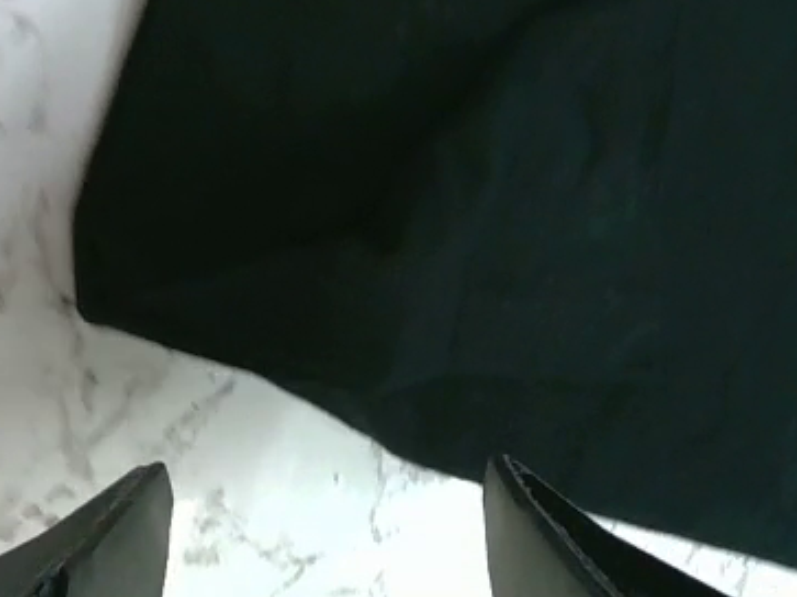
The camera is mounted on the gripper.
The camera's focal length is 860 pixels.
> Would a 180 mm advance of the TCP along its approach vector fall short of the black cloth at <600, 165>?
no
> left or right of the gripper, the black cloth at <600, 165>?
right
